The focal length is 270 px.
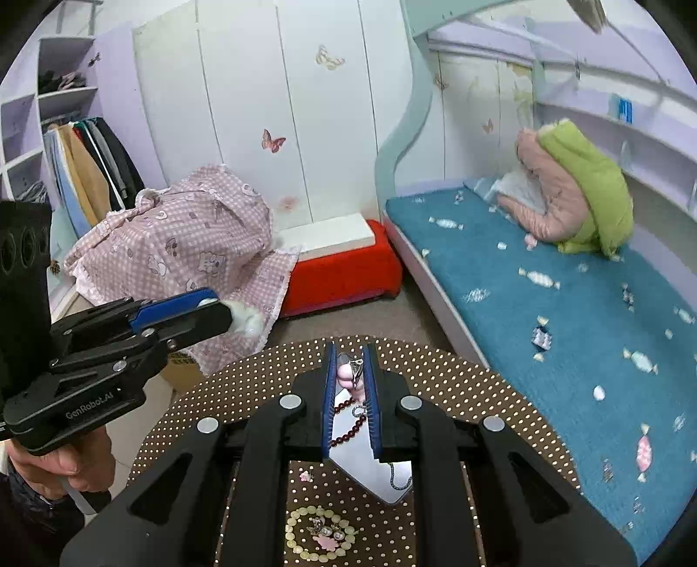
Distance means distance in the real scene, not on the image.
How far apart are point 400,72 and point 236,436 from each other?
150.3 centimetres

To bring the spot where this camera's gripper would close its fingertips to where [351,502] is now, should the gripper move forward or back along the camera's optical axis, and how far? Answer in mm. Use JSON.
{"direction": "forward", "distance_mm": 74}

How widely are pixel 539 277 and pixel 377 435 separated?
0.999 m

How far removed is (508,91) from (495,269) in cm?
121.8

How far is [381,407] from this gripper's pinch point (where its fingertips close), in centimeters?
5.1

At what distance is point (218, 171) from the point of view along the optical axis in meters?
1.077

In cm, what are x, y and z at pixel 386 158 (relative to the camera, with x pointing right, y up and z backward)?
(20.3, 66.1, -130.3)

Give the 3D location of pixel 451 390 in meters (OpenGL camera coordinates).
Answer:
(0.124, -0.126, -0.287)

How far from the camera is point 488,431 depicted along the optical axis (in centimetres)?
6.1

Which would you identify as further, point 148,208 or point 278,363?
point 148,208

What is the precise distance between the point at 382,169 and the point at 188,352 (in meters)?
1.254

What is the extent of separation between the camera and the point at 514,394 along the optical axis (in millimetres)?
260

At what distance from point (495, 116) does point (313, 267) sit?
4.579ft

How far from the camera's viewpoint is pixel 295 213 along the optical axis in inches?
56.18

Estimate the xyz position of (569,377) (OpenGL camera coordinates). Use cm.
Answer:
(57.2, -24.0, -48.9)

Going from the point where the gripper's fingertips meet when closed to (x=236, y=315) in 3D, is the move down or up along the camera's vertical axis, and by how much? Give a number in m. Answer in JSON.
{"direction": "up", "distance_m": 0.020}

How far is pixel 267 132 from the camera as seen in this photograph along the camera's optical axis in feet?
3.731

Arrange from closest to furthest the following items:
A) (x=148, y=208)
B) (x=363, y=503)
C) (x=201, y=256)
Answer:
(x=363, y=503) < (x=201, y=256) < (x=148, y=208)

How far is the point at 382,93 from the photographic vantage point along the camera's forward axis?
109.5 centimetres

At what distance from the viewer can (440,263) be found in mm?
951

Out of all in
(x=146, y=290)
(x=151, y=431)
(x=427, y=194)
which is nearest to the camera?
(x=151, y=431)

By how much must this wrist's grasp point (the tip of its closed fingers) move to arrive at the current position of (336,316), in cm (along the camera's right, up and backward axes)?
(-6.5, -13.4, -128.0)

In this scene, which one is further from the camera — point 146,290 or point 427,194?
point 427,194

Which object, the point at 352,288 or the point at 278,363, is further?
the point at 352,288

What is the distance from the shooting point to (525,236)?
100.3 cm

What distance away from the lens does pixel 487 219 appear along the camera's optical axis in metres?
1.151

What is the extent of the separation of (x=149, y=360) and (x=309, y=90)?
4.464 feet
